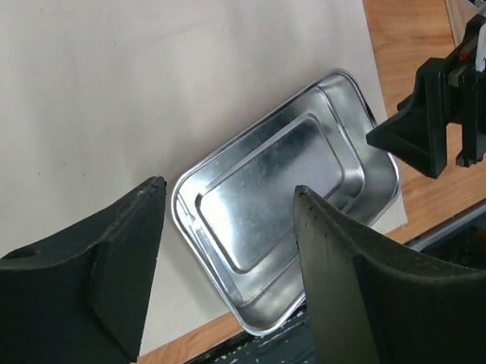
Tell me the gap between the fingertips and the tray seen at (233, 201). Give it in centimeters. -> 20.8 cm away.
